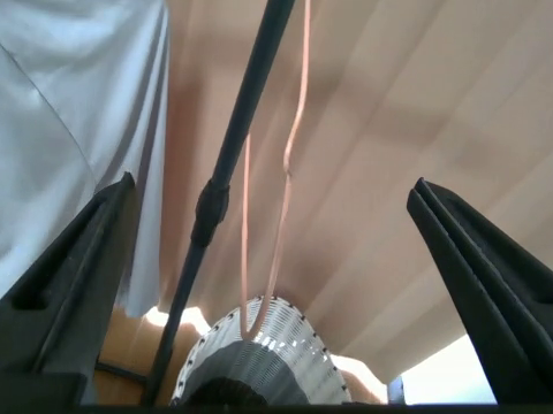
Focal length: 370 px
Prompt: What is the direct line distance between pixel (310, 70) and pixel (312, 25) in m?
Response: 0.059

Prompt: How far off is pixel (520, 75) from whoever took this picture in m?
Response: 0.514

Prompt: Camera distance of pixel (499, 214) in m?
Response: 0.710

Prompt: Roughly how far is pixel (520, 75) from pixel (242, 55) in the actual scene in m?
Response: 0.368

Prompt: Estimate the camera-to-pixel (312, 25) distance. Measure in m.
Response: 0.452

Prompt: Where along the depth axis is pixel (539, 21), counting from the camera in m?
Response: 0.461

